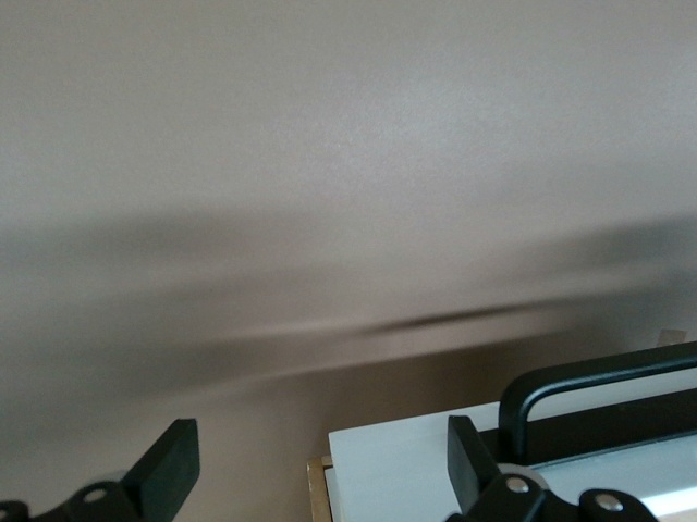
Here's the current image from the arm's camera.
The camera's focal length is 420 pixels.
What distance is the panel at <396, 467> from the camera at in centimeters? Number only. Answer: 23.3
Tell me the distance from the viewpoint to the spot at pixel <407, 54>. Use centimeters. Number only. Answer: 28.3
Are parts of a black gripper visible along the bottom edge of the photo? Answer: Yes, they are.
Depth to the spot at pixel <399, 87>, please. Use centimeters. Number only. Answer: 28.6
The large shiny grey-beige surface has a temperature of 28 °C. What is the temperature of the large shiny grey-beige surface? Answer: The large shiny grey-beige surface is at 28 °C.
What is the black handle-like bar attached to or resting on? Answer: The black bar is on the white, flat-surfaced object.
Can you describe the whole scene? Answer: A large, smooth grey-beige surface with soft sheen and dark blurry bands fills most of the view. At the lower right is a white object with a curved black bar on it, and black gripper fingers reach in from the bottom edge.
How far away from the viewer does the handle at <588, 381> sit in centimeters? Number only. Answer: 20.0
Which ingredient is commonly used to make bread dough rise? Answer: Yeast
